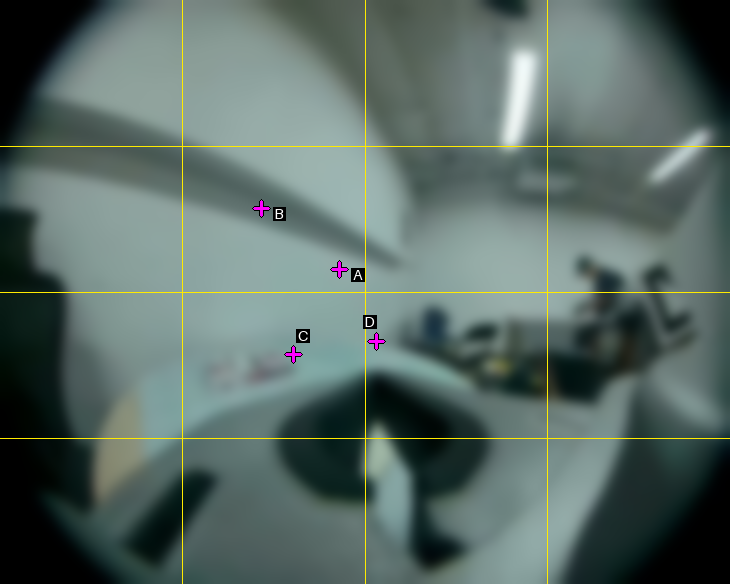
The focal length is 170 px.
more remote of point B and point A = point A
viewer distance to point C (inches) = 26.1
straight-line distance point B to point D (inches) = 71.6
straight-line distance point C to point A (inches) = 33.5
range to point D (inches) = 81.8
